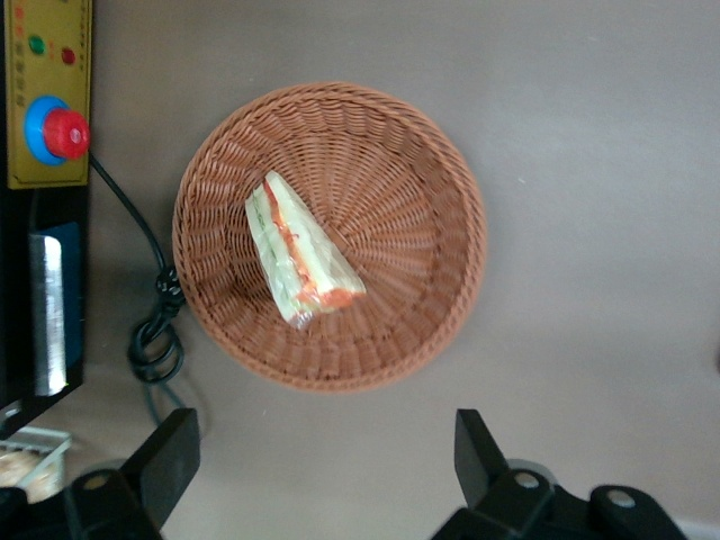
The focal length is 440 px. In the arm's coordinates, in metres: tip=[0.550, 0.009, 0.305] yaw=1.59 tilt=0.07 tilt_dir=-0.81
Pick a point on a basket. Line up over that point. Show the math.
Basket: pixel (440, 215)
Going straight down, the gripper lands at: (363, 267)
Offset right in the picture ≈ 0.076 m
Offset up in the picture ≈ 0.053 m
Picture right, in the arm's axes = (cos(yaw), sin(yaw)) = (cos(1.59), sin(1.59)) = (-0.019, 1.000)
Picture up, in the arm's axes = (-sin(yaw), cos(yaw)) = (-1.000, -0.019)
Move = offset right * picture right + offset up * picture up = 0.076 * (-0.019, 1.000) + 0.053 * (-1.000, -0.019) = (-0.054, 0.075) m
Goal = tip + move = (0.550, 0.009) + (-0.054, 0.075) = (0.496, 0.084) m
Distance to move = sqrt((-0.054)^2 + 0.075^2) = 0.092 m
Lined up before moving (within 0.02 m)? 0.092 >= 0.02, so no
